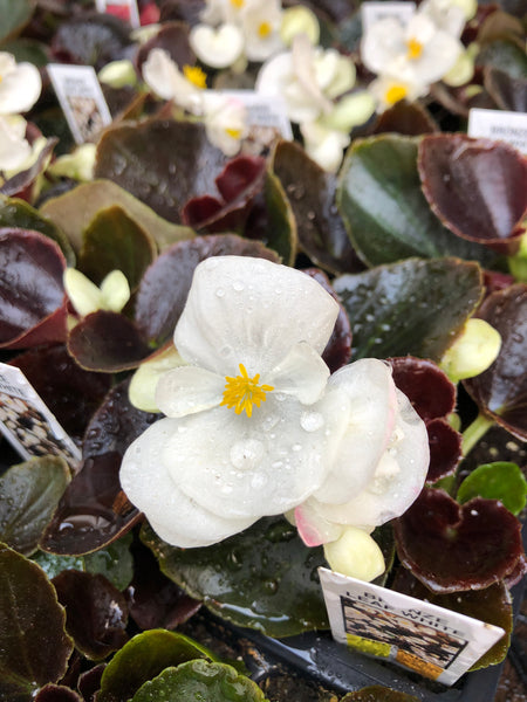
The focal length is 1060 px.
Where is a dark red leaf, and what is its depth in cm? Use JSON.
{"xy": [93, 612], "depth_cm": 17.2}
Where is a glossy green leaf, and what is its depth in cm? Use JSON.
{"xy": [253, 578], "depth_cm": 17.0}
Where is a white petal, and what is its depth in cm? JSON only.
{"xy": [253, 456], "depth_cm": 14.6}
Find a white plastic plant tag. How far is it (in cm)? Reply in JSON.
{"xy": [405, 628], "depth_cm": 15.8}
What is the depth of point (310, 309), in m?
0.147
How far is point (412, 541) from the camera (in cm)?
16.6
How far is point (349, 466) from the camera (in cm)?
14.0
